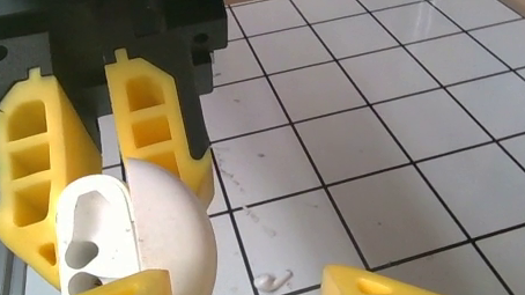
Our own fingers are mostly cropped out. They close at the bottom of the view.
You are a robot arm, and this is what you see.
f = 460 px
The approach depth from the fingertips to the case lid seen at 175,245 is about 10 millimeters.
Viewed through the wrist-mounted camera, the case lid seen at 175,245 is displaced vertically from the gripper's boresight by 3 millimeters up.
In the photo, the case lid seen at 175,245 is found to the left of the gripper.
